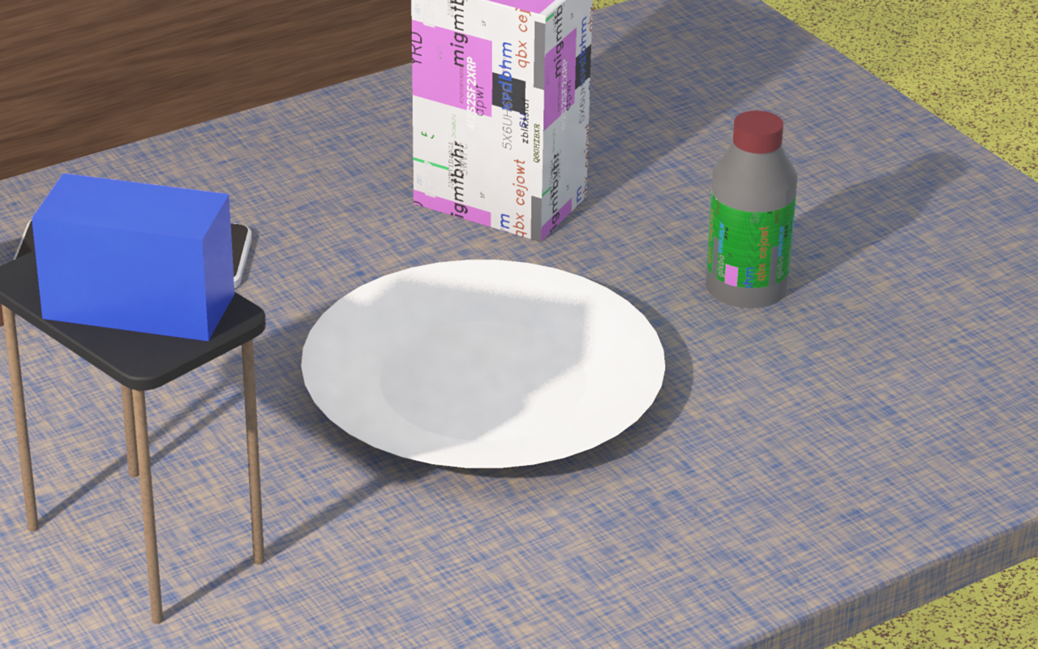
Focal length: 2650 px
Prompt: Measure the straight-line distance from the plate at 482,363 to the bottle at 752,215.
Response: 0.19 m

Prompt: Range to point 674,493?
Response: 1.50 m

Prompt: At what distance from the camera does the plate at 482,363 appear?
Response: 1.59 m

Prompt: How much distance lies between the block at 135,256 and point 107,60, point to point?
Response: 0.85 m

